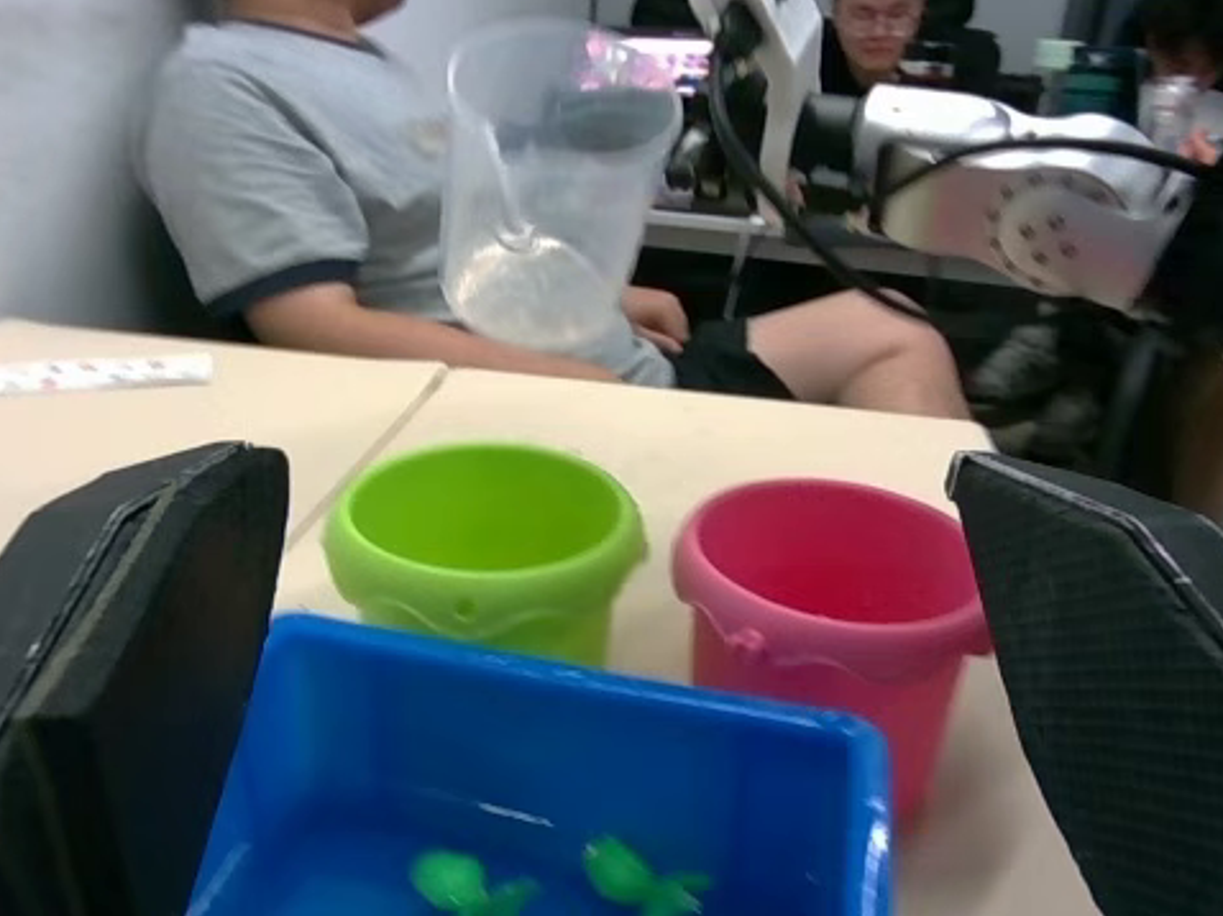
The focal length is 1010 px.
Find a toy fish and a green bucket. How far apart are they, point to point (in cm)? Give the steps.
Toy fish: pixel (615, 868), depth ~ 30.8 cm
Green bucket: pixel (502, 584), depth ~ 33.5 cm
Offset in the image plane ~ 9.1 cm
Depth offset = 33.5 - 30.8 = 2.7 cm
Distance = sqrt(offset in the image plane**2 + depth offset**2) = sqrt(9.1**2 + 2.7**2) = 9.5 cm
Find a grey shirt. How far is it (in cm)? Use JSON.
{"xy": [290, 165], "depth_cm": 90.5}
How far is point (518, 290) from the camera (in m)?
0.472
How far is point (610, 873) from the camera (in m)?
0.307
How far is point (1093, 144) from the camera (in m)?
0.357
